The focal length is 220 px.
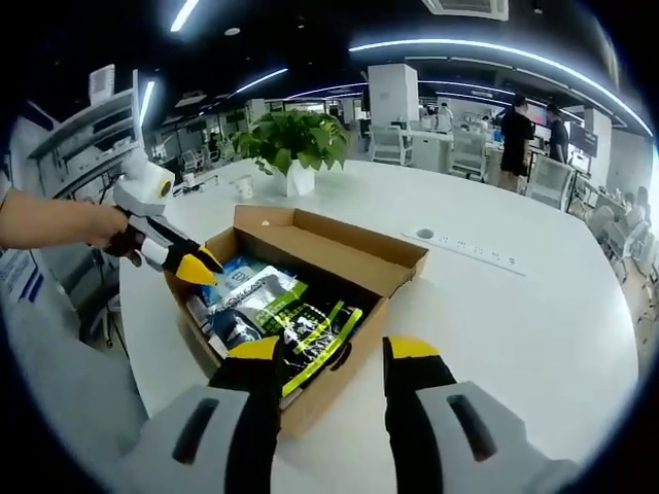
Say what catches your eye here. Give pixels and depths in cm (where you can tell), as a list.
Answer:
- white table (516, 319)
- socket strip (475, 250): 38.2 cm
- cardboard shoe box (397, 270)
- potted plant (293, 139): 57.9 cm
- blue EDI wipes pack (228, 273): 34.6 cm

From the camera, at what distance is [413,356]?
0.249ft

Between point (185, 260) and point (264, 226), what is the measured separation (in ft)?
0.665

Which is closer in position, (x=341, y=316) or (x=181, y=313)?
(x=341, y=316)

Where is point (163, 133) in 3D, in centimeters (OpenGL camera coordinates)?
(-488.9, 324.1, -431.0)

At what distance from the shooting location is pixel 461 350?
21.5cm

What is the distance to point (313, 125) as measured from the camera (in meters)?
0.588

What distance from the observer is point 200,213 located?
0.696 m

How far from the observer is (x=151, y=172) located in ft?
0.612

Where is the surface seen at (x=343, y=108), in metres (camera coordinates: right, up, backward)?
(0.368, 3.784, -5.214)

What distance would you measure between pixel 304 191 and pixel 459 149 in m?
2.711

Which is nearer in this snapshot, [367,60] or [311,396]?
[311,396]

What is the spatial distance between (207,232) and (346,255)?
17.54 inches

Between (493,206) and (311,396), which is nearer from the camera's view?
(311,396)

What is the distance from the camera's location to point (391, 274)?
0.925 feet

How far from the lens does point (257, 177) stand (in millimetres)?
1025

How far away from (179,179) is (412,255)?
2660 millimetres

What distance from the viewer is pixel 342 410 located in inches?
7.05
